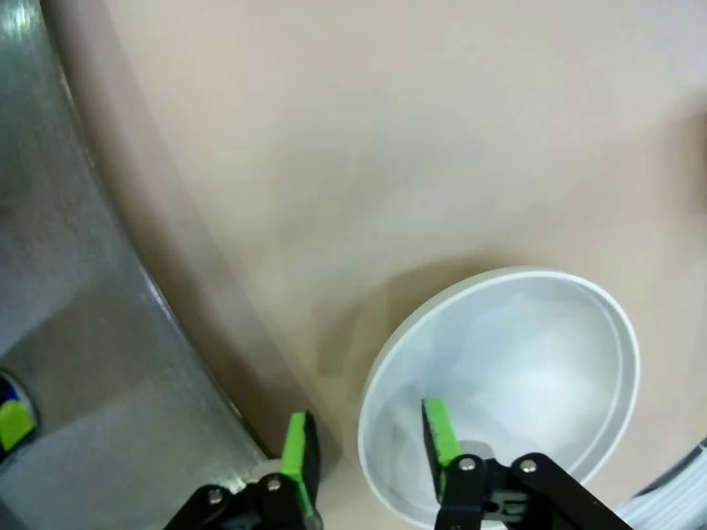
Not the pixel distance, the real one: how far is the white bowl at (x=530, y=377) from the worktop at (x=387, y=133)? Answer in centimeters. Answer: About 12.1 cm
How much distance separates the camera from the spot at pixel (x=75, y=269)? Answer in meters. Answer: About 0.153 m
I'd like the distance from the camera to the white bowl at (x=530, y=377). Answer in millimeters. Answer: About 162 mm
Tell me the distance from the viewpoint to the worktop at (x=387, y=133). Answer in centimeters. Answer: About 15.0 cm
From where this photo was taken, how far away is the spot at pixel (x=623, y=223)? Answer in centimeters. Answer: About 16.1 cm
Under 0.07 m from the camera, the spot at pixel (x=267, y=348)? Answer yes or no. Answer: No
